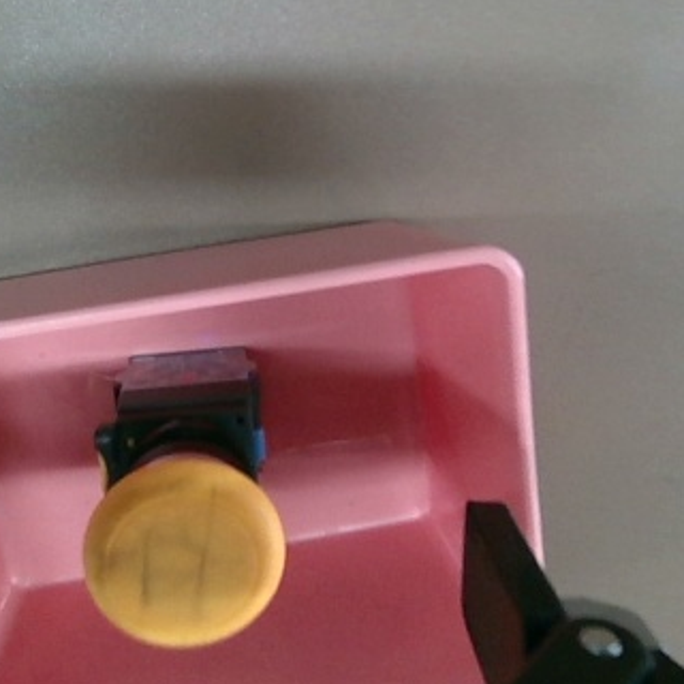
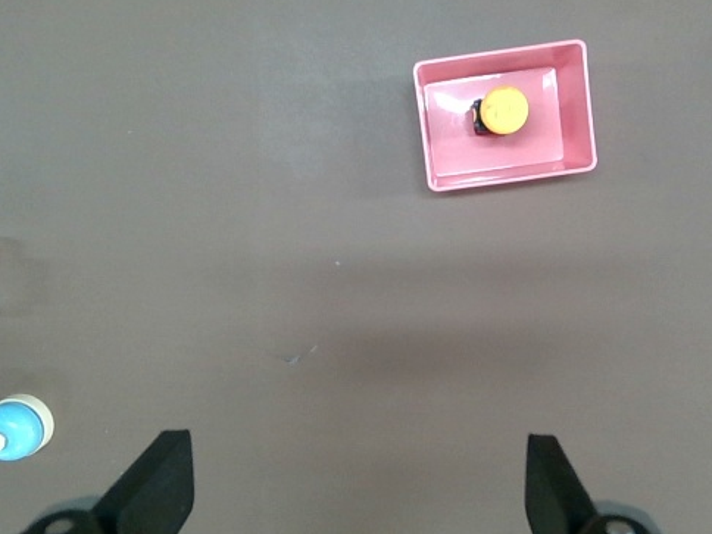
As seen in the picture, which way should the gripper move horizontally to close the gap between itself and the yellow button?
right
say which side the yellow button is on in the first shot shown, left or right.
left
